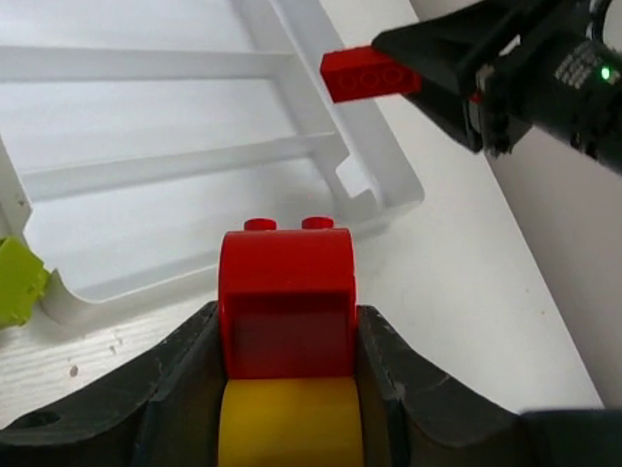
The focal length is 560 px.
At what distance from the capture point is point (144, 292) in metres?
0.314

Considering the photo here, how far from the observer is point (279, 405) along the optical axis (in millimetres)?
121

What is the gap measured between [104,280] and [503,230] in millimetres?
492

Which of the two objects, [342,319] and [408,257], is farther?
[408,257]

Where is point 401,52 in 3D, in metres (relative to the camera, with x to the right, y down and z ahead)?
(0.059, -0.117, 0.366)

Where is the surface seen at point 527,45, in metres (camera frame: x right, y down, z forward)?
(0.125, -0.108, 0.323)

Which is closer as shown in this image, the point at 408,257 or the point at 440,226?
the point at 408,257

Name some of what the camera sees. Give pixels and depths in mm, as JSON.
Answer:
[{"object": "yellow brick", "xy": [290, 463], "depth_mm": 116}, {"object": "red brick", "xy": [285, 308], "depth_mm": 128}]

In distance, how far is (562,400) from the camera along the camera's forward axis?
1.932 feet

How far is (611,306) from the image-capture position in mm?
668

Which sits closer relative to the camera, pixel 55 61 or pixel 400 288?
pixel 55 61

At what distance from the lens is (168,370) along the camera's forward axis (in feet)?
0.319

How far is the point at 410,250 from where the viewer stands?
531mm

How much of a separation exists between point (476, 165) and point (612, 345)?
27.5 cm

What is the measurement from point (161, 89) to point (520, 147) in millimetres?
502

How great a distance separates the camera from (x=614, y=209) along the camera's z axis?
0.659 meters

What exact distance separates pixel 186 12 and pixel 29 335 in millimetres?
302

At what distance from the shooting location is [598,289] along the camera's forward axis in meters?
0.678
